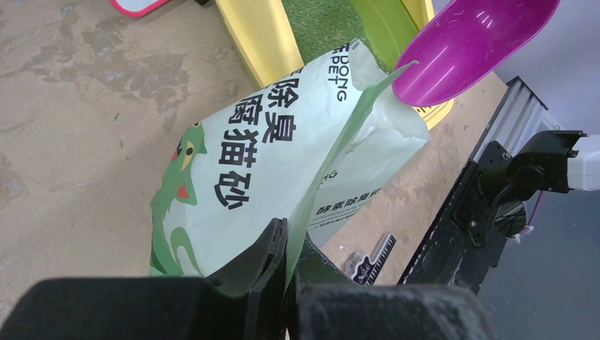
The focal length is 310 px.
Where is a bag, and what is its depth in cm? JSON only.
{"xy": [292, 156], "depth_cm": 21.1}
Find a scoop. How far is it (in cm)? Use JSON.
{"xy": [480, 30], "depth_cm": 21.8}
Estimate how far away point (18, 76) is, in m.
0.336
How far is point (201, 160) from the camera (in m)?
0.224
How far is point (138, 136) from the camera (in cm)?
36.2
